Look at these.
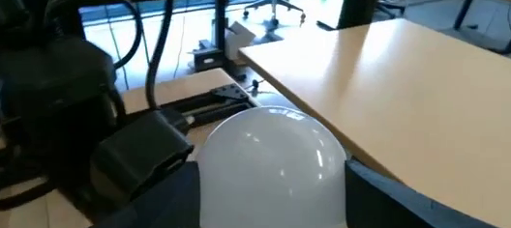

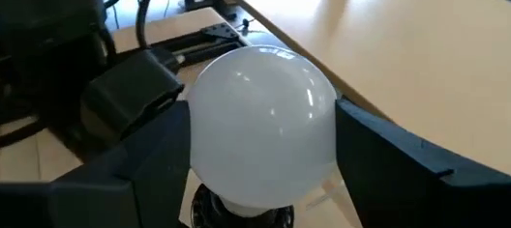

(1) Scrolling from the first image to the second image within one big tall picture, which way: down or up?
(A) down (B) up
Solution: (A)
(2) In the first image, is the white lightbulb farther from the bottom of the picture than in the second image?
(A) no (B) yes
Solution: (A)
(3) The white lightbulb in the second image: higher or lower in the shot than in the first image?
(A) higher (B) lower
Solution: (A)
